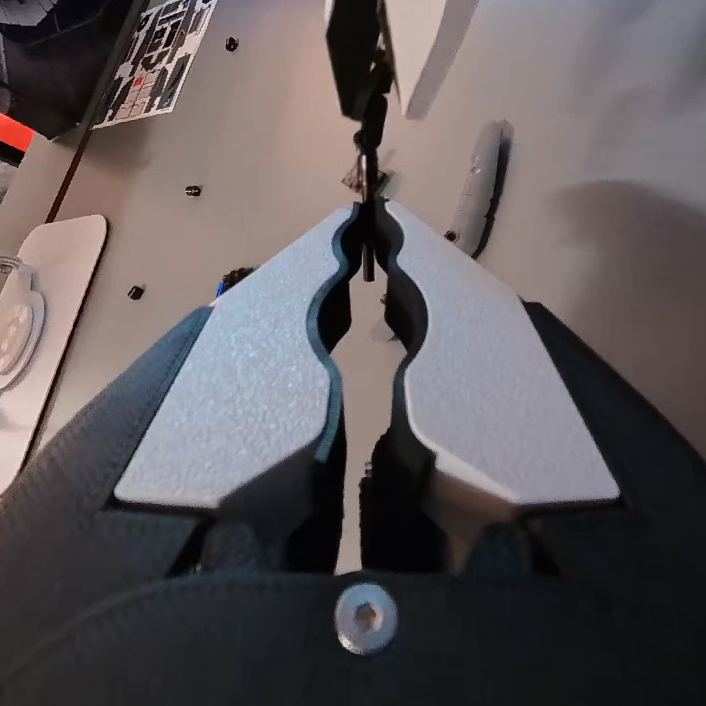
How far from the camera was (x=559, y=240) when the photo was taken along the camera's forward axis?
195mm

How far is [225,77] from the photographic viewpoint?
380mm

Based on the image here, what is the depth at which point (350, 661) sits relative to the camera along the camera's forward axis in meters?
0.05

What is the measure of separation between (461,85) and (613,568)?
24.0 cm

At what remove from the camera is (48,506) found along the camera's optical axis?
68 mm

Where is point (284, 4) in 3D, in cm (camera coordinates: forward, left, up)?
(35.5, 5.3, 26.9)

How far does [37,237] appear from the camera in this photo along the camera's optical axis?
1.656ft

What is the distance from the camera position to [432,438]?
7.3 centimetres

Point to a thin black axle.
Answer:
(367, 243)

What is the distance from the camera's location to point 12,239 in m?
0.55

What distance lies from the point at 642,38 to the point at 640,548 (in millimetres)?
215

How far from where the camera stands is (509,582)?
5.7cm

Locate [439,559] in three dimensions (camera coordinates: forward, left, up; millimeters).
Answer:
(199, -32, -70)

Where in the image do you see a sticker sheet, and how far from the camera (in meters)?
(162, 50), 0.463 meters
